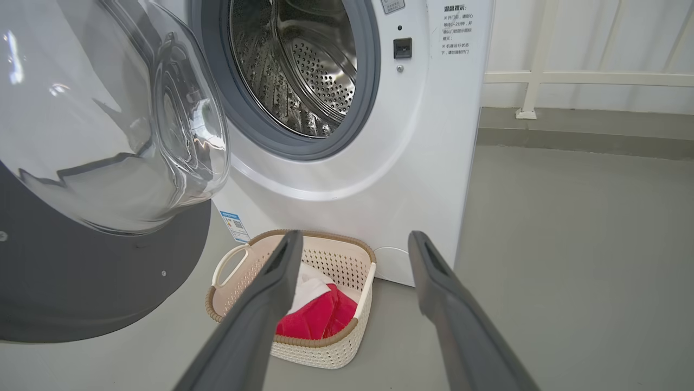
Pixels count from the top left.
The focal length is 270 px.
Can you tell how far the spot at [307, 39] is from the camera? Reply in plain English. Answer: Seen from the camera, the spot at [307, 39] lies at a depth of 74.5 cm.
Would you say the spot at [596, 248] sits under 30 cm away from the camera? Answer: no
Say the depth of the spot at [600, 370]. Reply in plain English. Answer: The photo places the spot at [600, 370] at a depth of 43.8 cm.
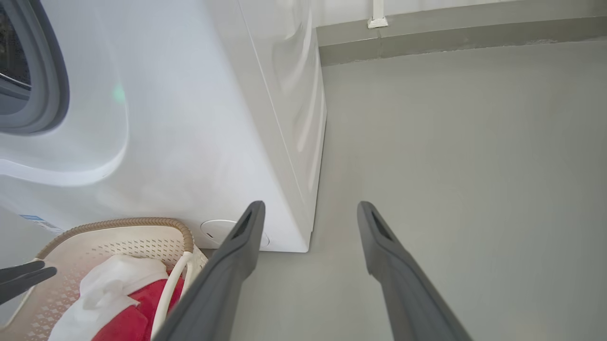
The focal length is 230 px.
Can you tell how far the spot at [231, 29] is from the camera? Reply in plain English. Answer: Seen from the camera, the spot at [231, 29] lies at a depth of 16.3 cm.
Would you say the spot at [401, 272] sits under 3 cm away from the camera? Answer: no
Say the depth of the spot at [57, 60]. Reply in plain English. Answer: The photo places the spot at [57, 60] at a depth of 19.7 cm.
